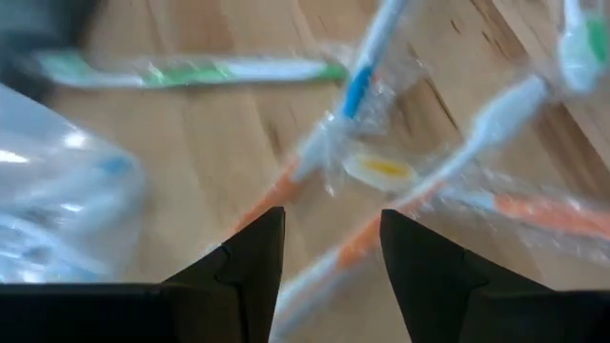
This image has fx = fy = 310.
**Question:** Depth reading at pixel (16, 26) (m)? Answer in a sentence.
**Answer:** I'd estimate 0.177 m.

**Question:** Length of the straight line joining pixel (440, 70) and pixel (522, 152) (m)? Tell me briefly.
**Answer:** Roughly 0.053 m in a straight line.

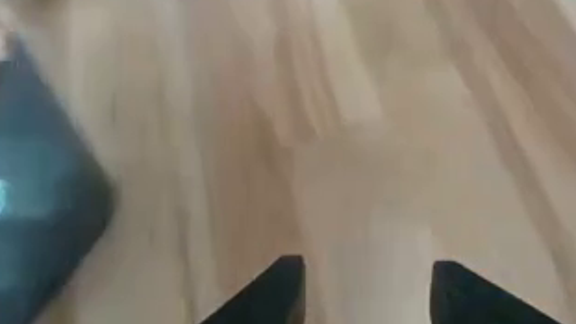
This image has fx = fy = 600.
**Question:** Depth reading at pixel (160, 311) (m)? Answer in a sentence.
**Answer:** I'd estimate 0.218 m.

**Question:** Length of the straight line joining pixel (506, 37) and pixel (258, 71) (m)? Tell me briefly.
**Answer:** Roughly 0.108 m in a straight line.

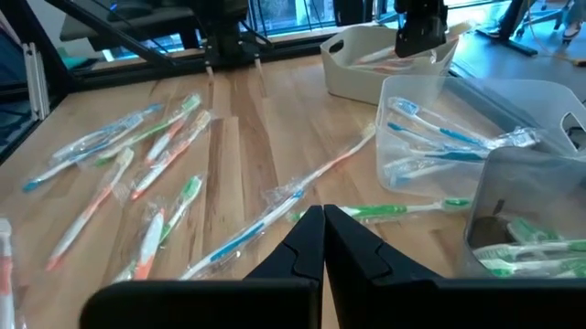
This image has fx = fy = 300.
**Question:** Depth reading at pixel (285, 260) (m)? Answer in a sentence.
**Answer:** I'd estimate 0.065 m.

**Question:** Length of the straight line joining pixel (184, 158) and pixel (285, 260) (m)? Tell me briefly.
**Answer:** Roughly 0.386 m in a straight line.

